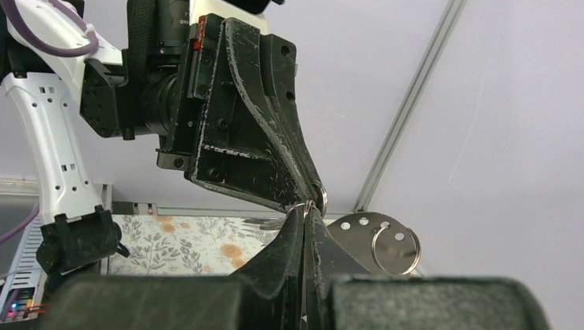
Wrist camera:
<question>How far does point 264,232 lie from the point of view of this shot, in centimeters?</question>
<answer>80.6</answer>
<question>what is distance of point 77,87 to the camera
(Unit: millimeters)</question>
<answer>331</answer>
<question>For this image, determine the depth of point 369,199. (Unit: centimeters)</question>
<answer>108.6</answer>
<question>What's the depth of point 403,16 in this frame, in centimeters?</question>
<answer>83.9</answer>
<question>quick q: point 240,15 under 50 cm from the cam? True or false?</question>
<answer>true</answer>
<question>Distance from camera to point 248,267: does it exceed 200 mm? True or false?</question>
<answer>false</answer>
